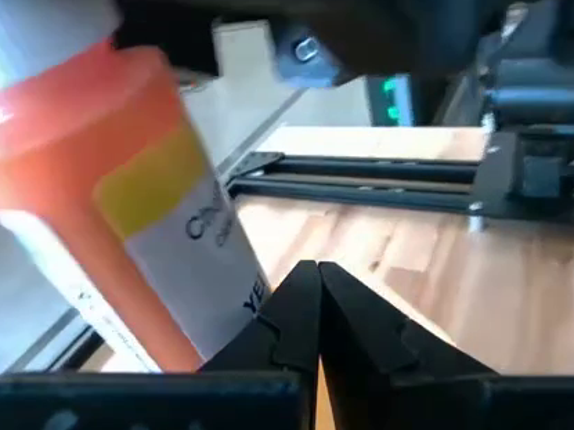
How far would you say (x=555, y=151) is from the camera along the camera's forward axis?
395mm

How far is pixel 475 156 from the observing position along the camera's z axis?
546mm

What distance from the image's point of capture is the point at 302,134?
0.74 meters

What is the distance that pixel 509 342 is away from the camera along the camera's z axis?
0.35 metres

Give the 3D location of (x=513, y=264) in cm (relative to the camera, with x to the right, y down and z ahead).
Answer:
(20.5, 4.5, 40.6)

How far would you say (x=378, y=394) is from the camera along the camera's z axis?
6.4 cm

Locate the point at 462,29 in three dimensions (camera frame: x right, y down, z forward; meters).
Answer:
(0.032, -0.034, 0.081)

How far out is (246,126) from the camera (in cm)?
315.2

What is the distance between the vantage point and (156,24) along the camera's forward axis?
0.09 meters

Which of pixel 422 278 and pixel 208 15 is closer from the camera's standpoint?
pixel 208 15

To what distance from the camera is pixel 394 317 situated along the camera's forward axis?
76 mm

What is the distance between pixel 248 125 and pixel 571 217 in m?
2.88

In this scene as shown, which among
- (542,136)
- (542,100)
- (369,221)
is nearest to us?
(542,100)

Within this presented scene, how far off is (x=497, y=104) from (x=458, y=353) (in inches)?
14.28

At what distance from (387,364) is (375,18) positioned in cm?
5.3

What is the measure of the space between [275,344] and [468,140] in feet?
1.91

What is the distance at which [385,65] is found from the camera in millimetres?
84

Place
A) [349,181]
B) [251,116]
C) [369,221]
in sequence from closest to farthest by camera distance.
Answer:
[369,221]
[349,181]
[251,116]

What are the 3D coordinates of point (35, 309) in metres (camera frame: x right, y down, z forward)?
(-1.257, 0.469, 2.217)

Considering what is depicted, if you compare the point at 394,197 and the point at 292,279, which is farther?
the point at 394,197

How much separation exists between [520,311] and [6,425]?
0.40 meters

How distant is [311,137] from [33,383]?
706 millimetres

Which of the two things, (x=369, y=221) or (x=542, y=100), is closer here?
(x=542, y=100)
